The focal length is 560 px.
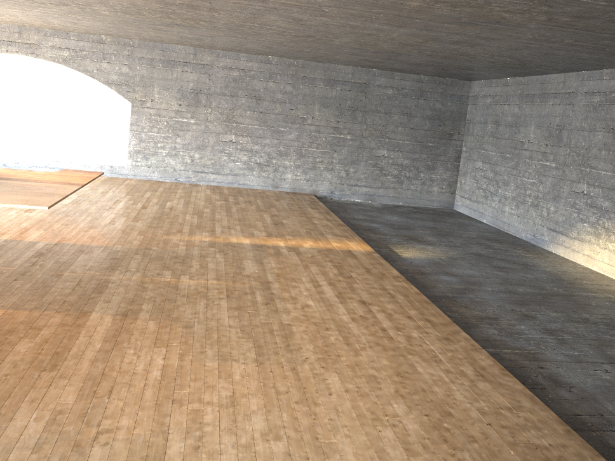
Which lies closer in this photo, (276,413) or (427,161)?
(276,413)

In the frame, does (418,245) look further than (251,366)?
Yes

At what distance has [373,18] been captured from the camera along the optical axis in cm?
535

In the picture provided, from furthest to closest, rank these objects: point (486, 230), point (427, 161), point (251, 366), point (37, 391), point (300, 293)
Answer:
point (427, 161), point (486, 230), point (300, 293), point (251, 366), point (37, 391)

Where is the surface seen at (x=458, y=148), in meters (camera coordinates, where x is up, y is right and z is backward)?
(1.66, 3.04, -11.23)

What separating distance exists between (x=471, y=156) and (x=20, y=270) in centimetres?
850

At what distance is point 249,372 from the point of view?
11.0ft

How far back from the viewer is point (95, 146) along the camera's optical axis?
10.4 metres

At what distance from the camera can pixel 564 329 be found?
4.95 m

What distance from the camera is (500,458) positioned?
2.78 m

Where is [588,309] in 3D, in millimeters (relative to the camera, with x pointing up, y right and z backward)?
(-767, 2752, -5607)

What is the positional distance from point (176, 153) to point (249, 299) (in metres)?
6.42

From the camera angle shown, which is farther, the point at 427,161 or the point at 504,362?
the point at 427,161

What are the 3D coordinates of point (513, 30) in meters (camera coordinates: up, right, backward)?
(1.90, 1.97, -5.22)

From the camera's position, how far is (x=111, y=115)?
10.3 metres

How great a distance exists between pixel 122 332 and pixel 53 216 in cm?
355

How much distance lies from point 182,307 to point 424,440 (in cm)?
208

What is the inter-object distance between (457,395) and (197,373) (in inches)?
59.1

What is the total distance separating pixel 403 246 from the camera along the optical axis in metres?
7.49

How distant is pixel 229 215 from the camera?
786 cm

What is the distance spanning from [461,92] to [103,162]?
708 centimetres

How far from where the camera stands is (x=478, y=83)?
10.7m

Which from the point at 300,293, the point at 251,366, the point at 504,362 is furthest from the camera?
the point at 300,293
